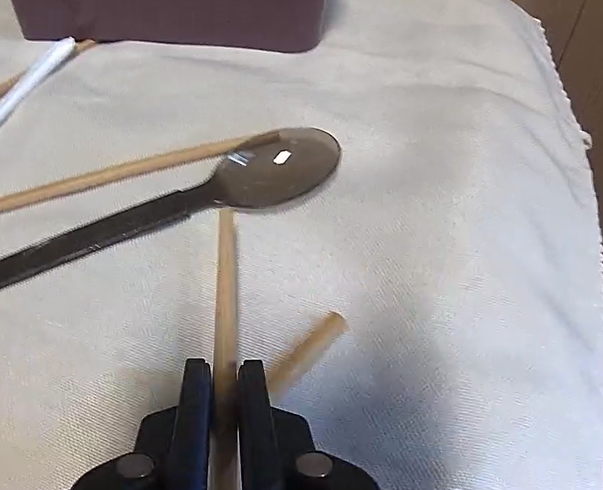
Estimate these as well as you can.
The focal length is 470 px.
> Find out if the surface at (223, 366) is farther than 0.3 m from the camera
no
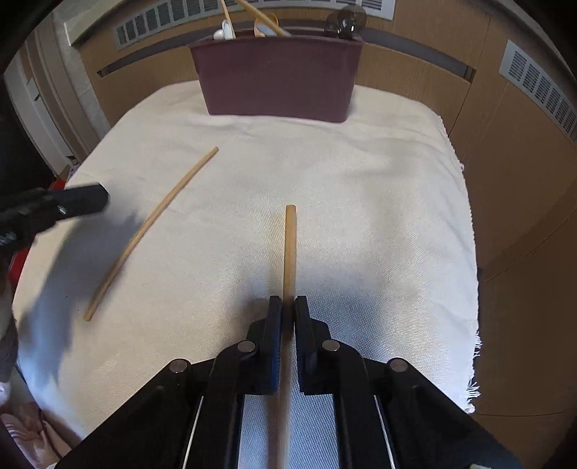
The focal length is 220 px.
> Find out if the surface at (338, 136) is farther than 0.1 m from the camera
yes
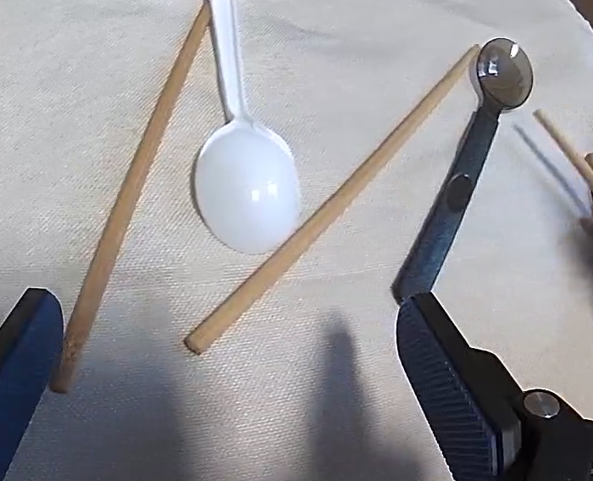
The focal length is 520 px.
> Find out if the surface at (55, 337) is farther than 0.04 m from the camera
yes
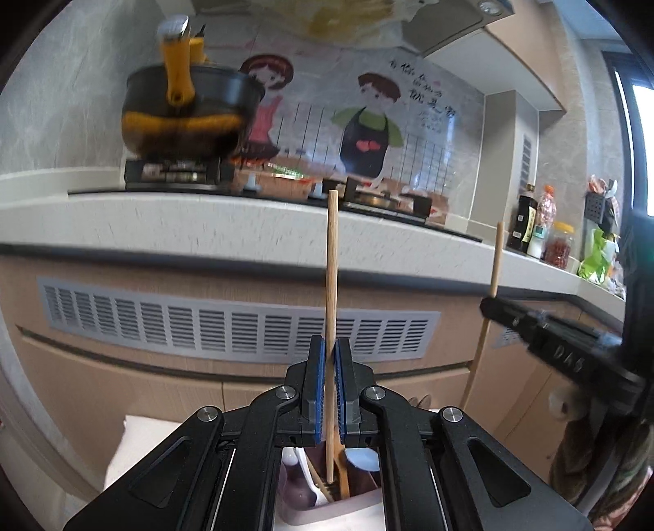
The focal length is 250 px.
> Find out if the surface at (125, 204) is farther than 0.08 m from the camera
yes
